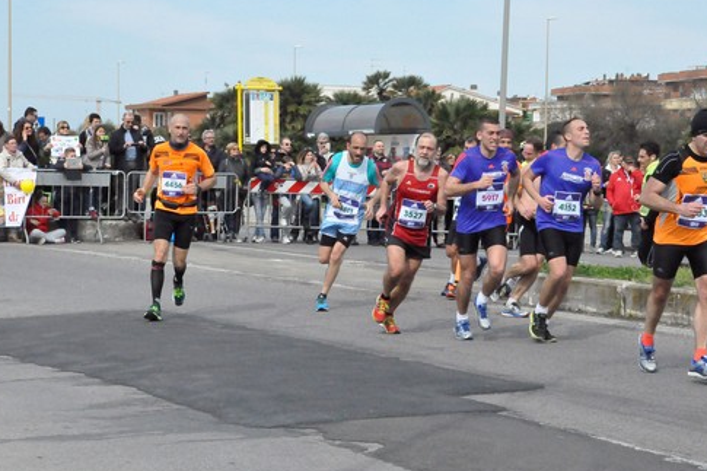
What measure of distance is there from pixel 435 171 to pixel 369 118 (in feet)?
85.4

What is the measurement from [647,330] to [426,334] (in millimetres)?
2753

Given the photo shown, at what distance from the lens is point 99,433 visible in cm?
784

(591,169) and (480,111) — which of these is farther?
(480,111)

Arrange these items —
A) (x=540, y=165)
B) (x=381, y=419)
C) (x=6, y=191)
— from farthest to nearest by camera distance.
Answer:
1. (x=6, y=191)
2. (x=540, y=165)
3. (x=381, y=419)

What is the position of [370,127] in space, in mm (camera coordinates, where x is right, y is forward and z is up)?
(504, 38349, 3106)

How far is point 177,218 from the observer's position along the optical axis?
13467mm

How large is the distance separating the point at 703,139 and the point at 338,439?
4.02 m

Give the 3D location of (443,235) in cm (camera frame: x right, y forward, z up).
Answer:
(184, 2709, 0)

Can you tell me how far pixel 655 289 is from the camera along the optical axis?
10.5 m

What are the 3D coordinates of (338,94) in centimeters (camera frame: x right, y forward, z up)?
(-71, 6462, 686)

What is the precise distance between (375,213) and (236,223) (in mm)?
12790

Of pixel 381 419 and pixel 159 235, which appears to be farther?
pixel 159 235

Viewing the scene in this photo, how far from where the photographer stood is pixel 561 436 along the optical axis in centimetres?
788

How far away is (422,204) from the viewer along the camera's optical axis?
41.9ft

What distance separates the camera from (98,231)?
24.5 meters

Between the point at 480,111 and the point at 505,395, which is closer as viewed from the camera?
the point at 505,395

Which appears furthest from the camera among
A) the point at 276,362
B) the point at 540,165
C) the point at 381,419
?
the point at 540,165

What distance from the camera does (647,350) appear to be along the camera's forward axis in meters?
10.6

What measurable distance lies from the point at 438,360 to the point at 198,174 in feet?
13.6

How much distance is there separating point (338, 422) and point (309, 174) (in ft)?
61.6

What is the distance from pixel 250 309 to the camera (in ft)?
47.3

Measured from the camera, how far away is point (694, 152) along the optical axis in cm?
1019
